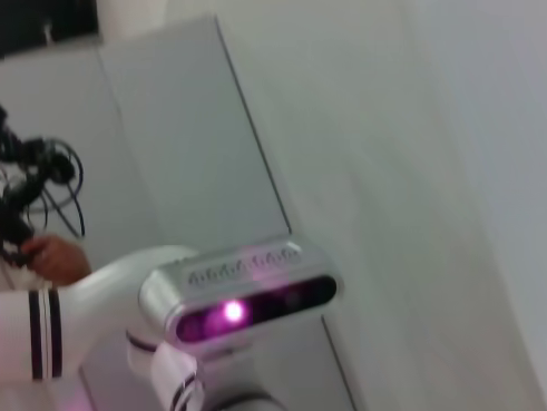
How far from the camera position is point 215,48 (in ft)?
6.87

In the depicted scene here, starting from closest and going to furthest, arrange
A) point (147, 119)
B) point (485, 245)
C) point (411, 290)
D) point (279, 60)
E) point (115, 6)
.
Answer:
1. point (485, 245)
2. point (411, 290)
3. point (279, 60)
4. point (147, 119)
5. point (115, 6)

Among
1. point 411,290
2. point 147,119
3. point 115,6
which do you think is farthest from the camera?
point 115,6

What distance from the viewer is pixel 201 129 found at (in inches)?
80.23

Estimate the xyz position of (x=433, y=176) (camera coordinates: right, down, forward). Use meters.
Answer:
(0.283, -0.051, 1.185)

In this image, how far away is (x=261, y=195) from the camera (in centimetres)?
202.3

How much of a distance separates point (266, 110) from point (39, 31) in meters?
3.17

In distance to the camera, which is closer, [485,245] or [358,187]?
[485,245]

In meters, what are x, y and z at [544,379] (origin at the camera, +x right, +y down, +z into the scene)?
(0.322, 0.207, 0.792)

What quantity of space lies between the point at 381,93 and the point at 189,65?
0.94 m

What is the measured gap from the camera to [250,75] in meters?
1.96

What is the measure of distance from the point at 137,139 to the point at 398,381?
1.02 meters

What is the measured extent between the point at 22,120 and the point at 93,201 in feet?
0.96

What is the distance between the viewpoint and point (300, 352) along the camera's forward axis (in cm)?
198.7

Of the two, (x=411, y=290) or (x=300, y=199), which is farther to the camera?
(x=300, y=199)

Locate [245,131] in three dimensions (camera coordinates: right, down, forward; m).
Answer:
(-0.084, -0.222, 2.050)

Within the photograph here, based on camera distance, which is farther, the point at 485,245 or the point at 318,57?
the point at 318,57

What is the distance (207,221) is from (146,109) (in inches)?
14.85

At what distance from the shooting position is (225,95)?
2.07 metres

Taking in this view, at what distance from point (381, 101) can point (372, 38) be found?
0.386 ft

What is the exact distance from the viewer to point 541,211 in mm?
710

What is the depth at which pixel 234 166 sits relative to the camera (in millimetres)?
2027

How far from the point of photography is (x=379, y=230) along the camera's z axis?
1440 millimetres
